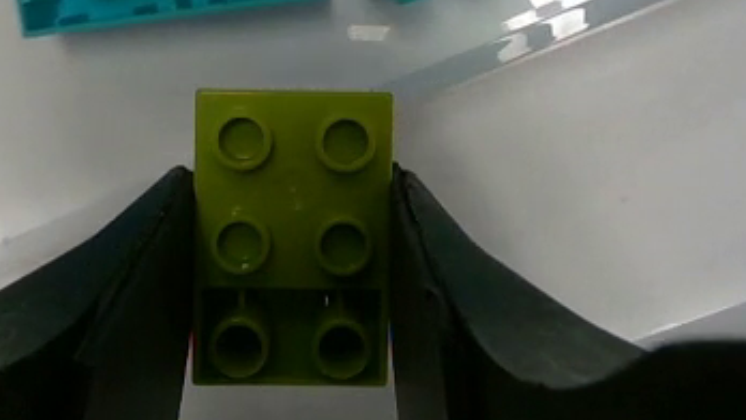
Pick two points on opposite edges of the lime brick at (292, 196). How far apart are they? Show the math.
Real size ≈ 4.8 cm
Edge pixels: (290, 382), (294, 92)
Size in the image = √((294 − 290)² + (382 − 92)²) = 290 px
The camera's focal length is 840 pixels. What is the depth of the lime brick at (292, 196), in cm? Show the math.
Depth = focal length × real size / size in the image = 840 × 4.8 / 290 = 13.9 cm
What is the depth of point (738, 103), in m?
0.188
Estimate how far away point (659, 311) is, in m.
0.197
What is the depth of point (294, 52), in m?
0.194
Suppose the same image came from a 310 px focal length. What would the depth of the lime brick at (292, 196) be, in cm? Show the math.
Depth = focal length × real size / size in the image = 310 × 4.8 / 290 = 5.1 cm
